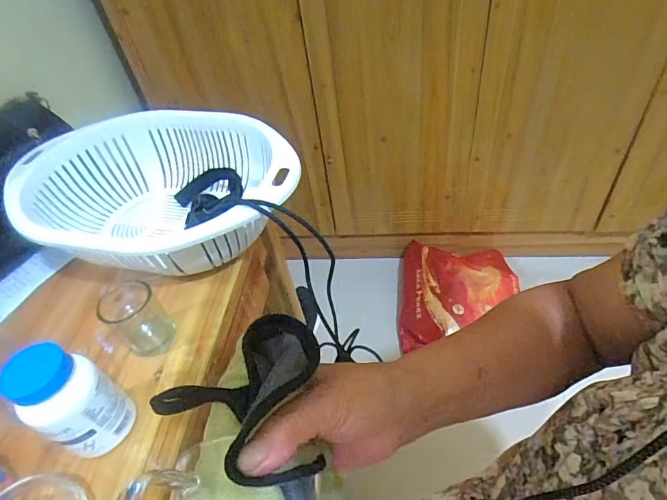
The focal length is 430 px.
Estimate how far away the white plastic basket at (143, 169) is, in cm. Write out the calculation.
Endpoints: (5, 179), (295, 190)
True size ≈ 35.4 cm
Size in pixels = √((295 - 5)² + (190 - 179)²) = 290 px
Depth = focal length · true size / size in pixels = 430 · 35.4 / 290 = 52.5 cm
